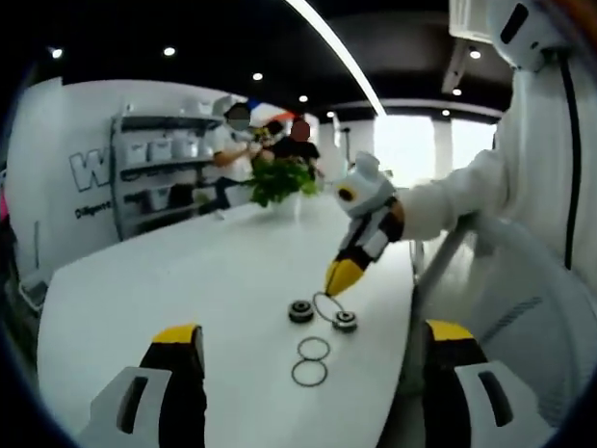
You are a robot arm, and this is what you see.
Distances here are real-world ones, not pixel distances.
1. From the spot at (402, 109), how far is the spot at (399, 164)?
Approximately 1.49 m.
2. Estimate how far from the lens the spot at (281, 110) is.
Around 3.94 m.
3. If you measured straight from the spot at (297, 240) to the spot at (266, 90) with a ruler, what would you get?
roughly 3.71 m
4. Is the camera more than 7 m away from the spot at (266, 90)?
no
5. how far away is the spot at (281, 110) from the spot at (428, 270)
~4.46 m
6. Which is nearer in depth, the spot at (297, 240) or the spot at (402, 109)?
The spot at (297, 240), I think.
